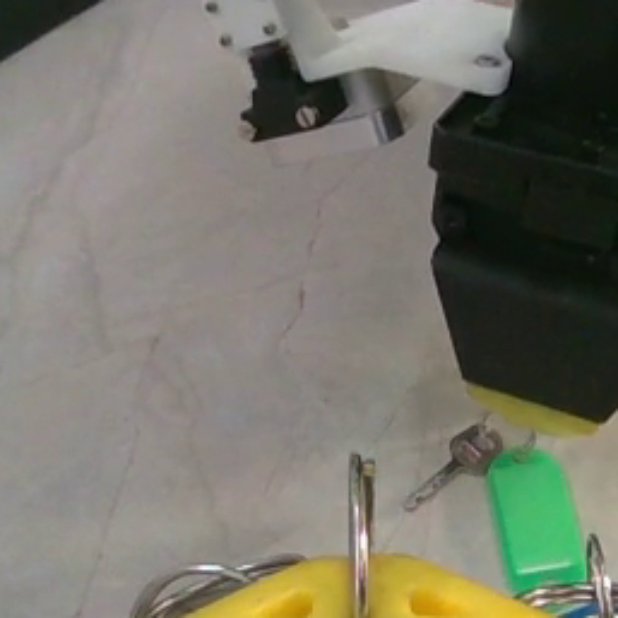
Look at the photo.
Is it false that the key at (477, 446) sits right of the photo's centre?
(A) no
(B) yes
A
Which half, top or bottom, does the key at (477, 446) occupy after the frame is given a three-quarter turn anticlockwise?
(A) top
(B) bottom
B
